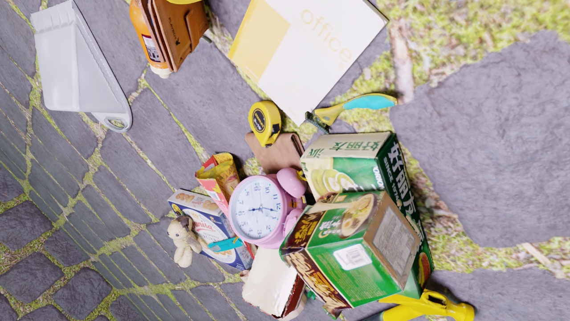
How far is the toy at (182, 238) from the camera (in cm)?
93.3
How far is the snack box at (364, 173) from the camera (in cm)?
55.9
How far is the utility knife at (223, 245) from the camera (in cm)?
87.3
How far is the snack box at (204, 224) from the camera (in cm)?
93.6
